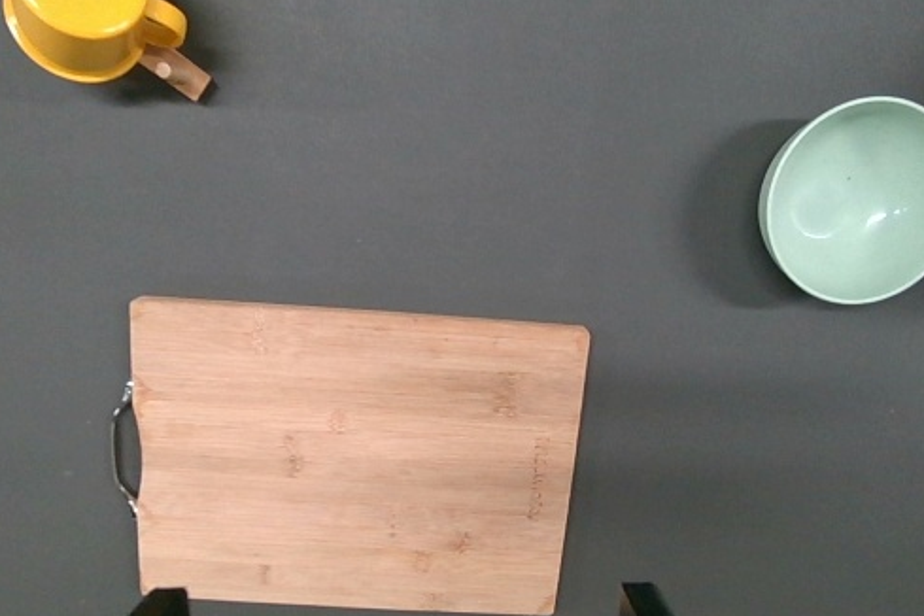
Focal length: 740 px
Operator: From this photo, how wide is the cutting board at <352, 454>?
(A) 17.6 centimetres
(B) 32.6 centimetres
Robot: (B) 32.6 centimetres
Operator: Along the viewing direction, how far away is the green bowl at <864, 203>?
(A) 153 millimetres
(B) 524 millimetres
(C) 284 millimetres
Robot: (B) 524 millimetres
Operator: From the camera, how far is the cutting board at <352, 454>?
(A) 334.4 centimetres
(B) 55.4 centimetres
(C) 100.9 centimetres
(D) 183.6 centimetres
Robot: (B) 55.4 centimetres
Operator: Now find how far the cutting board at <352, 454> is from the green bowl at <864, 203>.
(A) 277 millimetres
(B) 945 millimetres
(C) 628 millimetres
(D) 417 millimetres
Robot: (D) 417 millimetres
